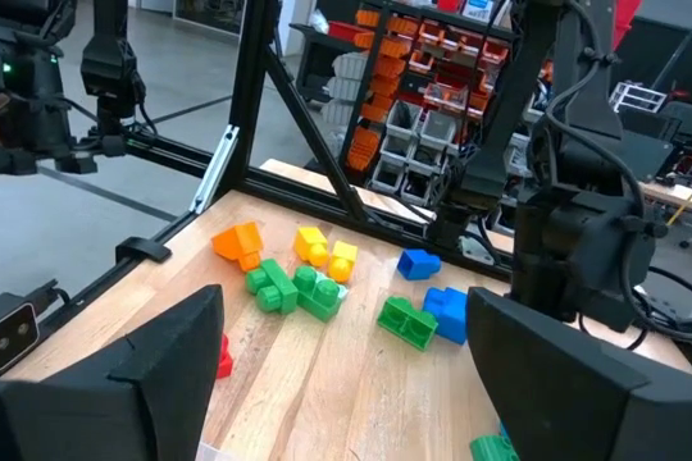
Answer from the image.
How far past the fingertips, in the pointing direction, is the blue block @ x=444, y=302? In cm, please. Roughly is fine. 35 cm.
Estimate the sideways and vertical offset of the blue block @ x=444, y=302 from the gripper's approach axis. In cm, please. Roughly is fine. Right 16 cm / down 20 cm.
